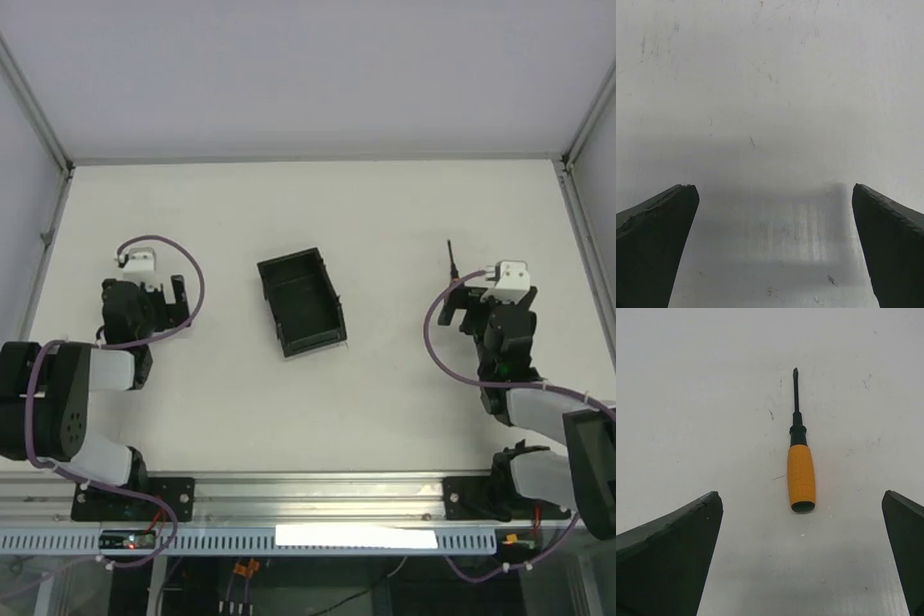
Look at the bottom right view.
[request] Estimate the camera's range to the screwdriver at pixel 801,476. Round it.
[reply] 0.22 meters
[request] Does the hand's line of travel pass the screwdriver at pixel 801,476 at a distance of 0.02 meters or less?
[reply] No
